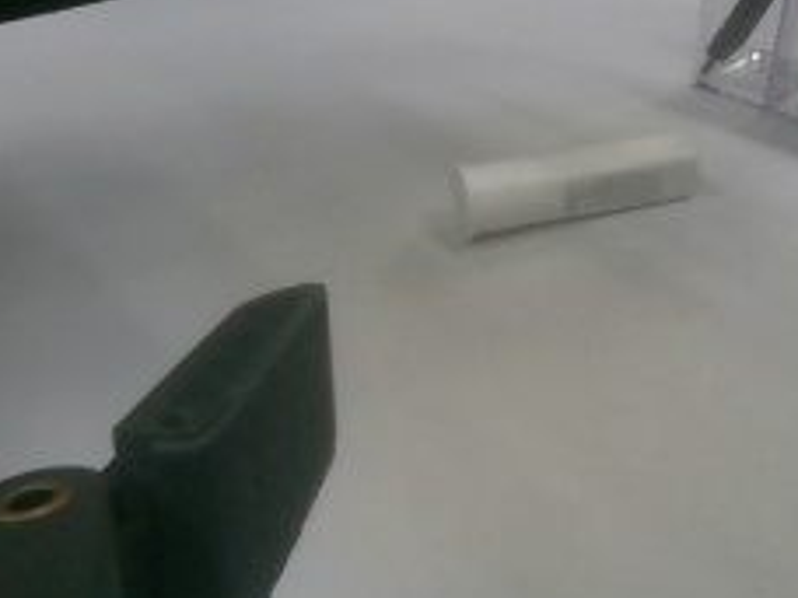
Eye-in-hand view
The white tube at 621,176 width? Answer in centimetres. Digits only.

2.2

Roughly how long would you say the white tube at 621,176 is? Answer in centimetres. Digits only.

8.9

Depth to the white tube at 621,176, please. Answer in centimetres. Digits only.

27.2

